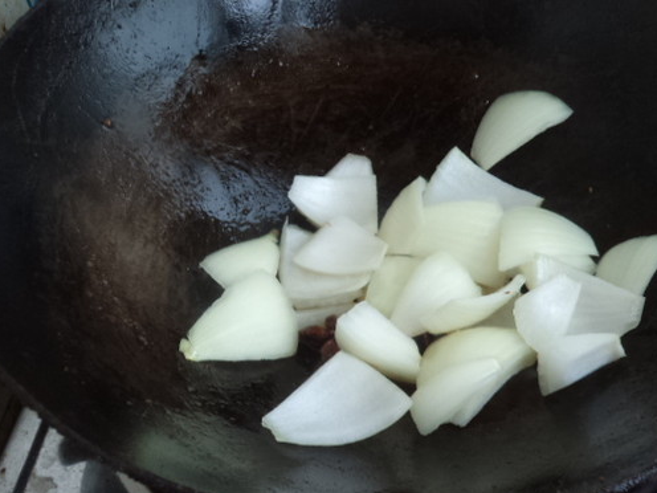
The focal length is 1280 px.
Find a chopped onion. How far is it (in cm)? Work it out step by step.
Position in the image: (338, 404)
Endpoints: (262, 424), (400, 388)
Size in the image = √((400 − 262)² + (424 − 388)²) = 143 px
Physical size ≈ 5.4 cm
Distance = focal length × physical size / size in the image = 1280 × 5.4 / 143 = 48.3 cm
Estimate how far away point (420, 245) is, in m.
0.54
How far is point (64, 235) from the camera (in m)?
0.50
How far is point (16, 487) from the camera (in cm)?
51.7
